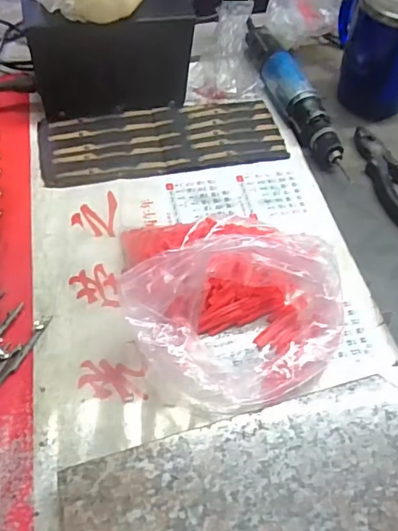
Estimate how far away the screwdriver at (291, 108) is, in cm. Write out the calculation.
Edge pixels: (247, 26), (349, 179)
Real size across the line of sight ~ 20.3 cm
Apparent size = sqrt((349 - 247)**2 + (179 - 26)**2) = 184 px
Focal length ~ 490 px
Distance = focal length * real size / apparent size = 490 * 20.3 / 184 = 54.1 cm
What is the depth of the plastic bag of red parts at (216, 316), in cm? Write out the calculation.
Edge pixels: (122, 310), (343, 310)
Real size across the line of sight ~ 16.4 cm
Apparent size = 343 - 122 = 221 px
Distance = focal length * real size / apparent size = 490 * 16.4 / 221 = 36.4 cm
